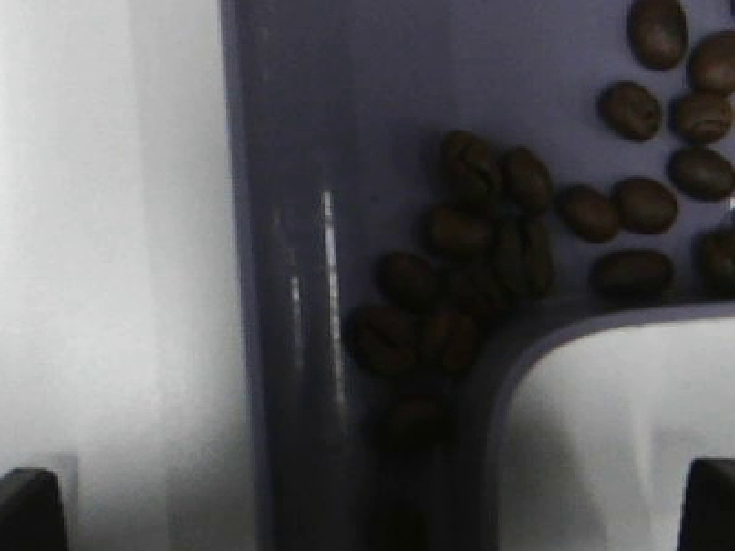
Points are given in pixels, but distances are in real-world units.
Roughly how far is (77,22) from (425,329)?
61mm

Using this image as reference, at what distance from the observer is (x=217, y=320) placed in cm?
12.1

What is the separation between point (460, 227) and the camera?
5.04 inches

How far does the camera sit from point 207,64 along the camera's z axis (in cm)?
11.9

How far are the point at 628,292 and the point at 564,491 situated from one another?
0.103ft

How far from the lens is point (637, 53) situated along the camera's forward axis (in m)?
0.138

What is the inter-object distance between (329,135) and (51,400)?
0.052 m

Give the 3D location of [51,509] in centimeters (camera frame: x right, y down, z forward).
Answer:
(-3.7, 2.8, 10.6)

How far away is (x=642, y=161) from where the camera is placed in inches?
5.50

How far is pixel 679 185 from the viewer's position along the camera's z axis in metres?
0.139

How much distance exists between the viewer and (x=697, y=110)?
5.36 inches

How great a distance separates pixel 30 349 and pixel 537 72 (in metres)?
0.082

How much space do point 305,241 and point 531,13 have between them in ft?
0.160

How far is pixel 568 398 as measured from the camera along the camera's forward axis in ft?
0.407

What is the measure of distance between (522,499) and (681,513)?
2.5cm

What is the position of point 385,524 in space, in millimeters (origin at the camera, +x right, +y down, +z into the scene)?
(3, 36, 129)

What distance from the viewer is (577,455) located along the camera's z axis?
127 millimetres

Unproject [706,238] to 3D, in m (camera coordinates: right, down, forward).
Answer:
(0.053, -0.006, 0.141)
